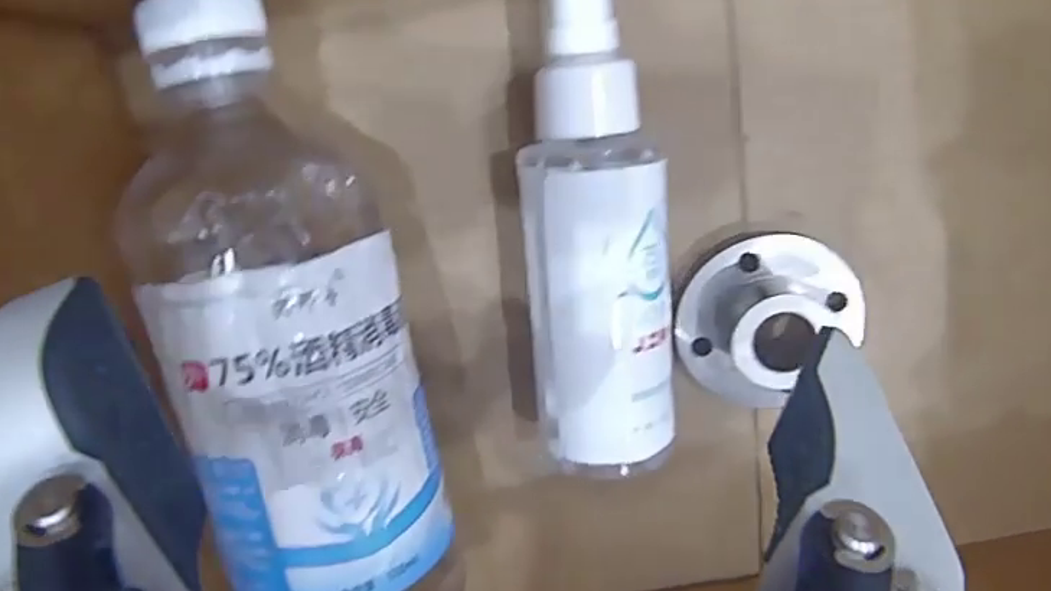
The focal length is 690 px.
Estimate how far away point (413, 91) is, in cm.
20.7
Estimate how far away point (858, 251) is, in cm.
21.2
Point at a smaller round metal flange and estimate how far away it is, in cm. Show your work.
Position in the image: (756, 301)
Edge pixels: (689, 373), (839, 256)
Size in pixels = √((839 − 689)² + (373 − 256)²) = 190 px
Actual size ≈ 5.7 cm
Depth = focal length × actual size ÷ size in pixels = 690 × 5.7 ÷ 190 = 20.7 cm
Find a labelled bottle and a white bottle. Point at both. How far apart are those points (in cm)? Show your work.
Labelled bottle: at (255, 244), depth ≈ 16.3 cm
White bottle: at (594, 180), depth ≈ 18.3 cm
Difference in the image plane ≈ 8.6 cm
Depth difference = 18.3 − 16.3 = 2.0 cm
Distance = √(difference in the image plane² + depth difference²) = √(8.6² + 2.0²) = 8.8 cm
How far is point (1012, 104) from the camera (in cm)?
19.7
